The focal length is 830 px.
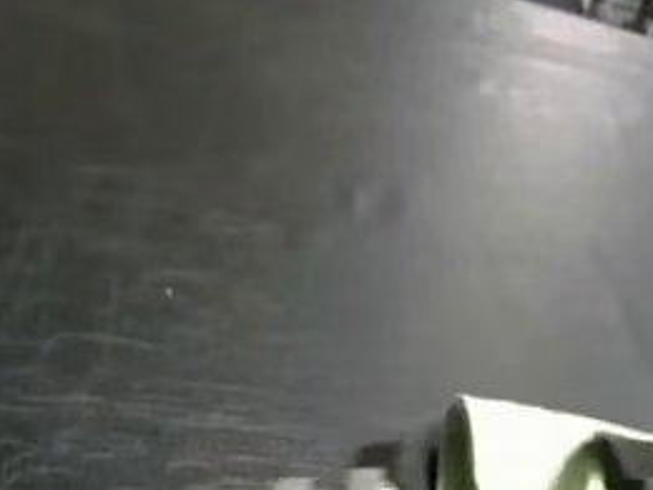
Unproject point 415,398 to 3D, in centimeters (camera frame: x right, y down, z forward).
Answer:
(2.7, 4.6, 24.7)

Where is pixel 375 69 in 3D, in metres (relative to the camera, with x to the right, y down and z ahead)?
(0.026, -0.088, 0.417)

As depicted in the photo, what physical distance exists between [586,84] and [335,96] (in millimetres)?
160

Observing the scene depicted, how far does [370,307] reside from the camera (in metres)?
0.276

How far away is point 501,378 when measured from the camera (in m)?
0.260

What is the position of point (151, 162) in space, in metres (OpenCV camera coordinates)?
(-0.062, -0.030, 0.320)

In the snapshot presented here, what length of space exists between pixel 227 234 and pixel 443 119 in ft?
0.464

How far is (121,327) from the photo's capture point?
251 mm

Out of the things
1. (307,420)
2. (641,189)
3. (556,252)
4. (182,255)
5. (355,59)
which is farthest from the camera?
(355,59)

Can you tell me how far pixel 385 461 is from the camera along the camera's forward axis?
0.226 m

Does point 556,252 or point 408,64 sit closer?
point 556,252

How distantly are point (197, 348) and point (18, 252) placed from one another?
0.064 metres

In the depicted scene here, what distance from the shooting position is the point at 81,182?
302 mm

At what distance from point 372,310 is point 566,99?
0.218 meters

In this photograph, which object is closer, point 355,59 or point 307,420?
point 307,420

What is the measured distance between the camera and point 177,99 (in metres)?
0.359

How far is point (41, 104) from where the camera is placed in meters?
0.336

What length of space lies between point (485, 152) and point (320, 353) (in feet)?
0.517

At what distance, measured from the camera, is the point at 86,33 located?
387 millimetres

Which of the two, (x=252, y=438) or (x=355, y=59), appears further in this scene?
(x=355, y=59)

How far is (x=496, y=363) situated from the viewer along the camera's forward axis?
26.5cm

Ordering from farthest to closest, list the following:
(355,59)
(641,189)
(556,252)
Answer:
(355,59), (641,189), (556,252)

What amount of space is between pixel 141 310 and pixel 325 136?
13.0cm
